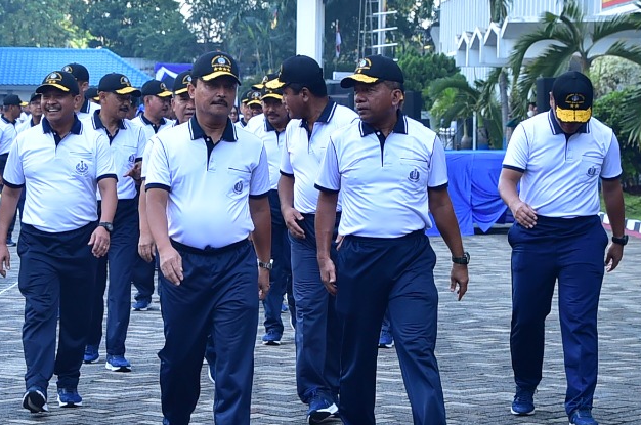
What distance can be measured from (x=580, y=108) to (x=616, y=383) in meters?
2.45

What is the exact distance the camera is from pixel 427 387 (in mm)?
7517

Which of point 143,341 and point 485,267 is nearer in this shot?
point 143,341

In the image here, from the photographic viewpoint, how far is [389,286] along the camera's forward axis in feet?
25.3

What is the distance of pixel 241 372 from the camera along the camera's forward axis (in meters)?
7.46

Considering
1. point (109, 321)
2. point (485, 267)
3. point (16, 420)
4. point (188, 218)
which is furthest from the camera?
point (485, 267)

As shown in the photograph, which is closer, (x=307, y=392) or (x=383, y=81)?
(x=383, y=81)

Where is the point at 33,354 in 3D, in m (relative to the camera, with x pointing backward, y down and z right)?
(-9.23, 0.82, -1.66)

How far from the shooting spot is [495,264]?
19.8m

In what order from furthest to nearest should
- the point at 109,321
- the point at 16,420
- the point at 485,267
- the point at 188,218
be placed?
the point at 485,267 > the point at 109,321 > the point at 16,420 > the point at 188,218

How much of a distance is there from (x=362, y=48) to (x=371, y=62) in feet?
226

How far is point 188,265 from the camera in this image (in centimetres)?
758

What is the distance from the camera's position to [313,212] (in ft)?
32.4

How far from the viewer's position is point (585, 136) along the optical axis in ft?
30.2

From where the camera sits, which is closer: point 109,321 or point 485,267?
point 109,321

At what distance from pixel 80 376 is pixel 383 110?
3.83 metres

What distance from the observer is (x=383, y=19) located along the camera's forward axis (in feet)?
184

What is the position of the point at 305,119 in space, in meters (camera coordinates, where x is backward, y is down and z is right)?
(-9.53, -0.55, -0.09)

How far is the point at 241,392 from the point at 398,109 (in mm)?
1569

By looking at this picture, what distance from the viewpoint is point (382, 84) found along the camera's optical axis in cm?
760

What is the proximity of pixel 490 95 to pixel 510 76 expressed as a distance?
6430mm

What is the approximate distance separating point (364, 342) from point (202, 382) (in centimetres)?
345

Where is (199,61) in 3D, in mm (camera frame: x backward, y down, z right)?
(-7567, -708, -570)
